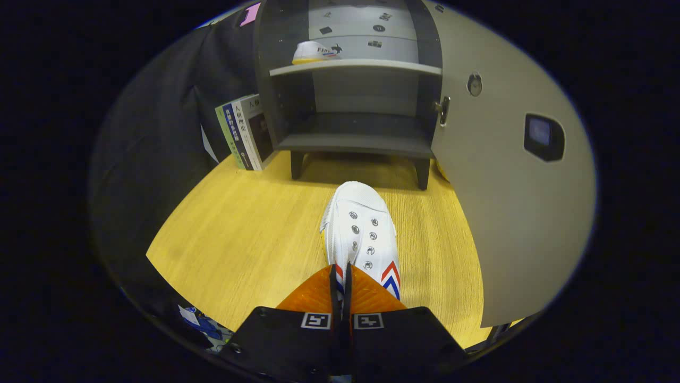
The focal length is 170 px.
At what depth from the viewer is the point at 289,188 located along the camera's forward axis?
1.402 ft

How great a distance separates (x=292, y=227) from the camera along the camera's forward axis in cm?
33.9

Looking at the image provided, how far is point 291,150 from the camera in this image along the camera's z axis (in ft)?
1.216

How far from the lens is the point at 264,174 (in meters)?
0.481

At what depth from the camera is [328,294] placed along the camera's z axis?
0.321 feet

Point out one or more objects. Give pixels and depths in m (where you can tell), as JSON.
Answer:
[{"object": "wooden floor", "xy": [239, 234], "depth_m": 0.328}, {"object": "white shoe", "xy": [360, 234]}, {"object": "shoe cabinet", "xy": [353, 139], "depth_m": 0.369}]

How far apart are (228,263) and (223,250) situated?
0.039 m

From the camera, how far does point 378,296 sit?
0.094 meters

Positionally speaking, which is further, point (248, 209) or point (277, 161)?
point (277, 161)

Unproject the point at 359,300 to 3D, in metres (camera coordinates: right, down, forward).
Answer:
(0.009, 0.072, 0.090)

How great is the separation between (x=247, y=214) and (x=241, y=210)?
3.0 centimetres

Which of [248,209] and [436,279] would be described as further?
[248,209]

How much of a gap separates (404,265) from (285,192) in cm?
32.8

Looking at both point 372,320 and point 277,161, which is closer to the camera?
point 372,320

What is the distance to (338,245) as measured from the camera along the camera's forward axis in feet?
0.489

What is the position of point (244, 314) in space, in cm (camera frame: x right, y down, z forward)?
(-17.7, 23.4, 19.8)

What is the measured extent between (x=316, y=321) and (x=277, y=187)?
41.7cm

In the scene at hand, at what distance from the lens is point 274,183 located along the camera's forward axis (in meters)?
0.446
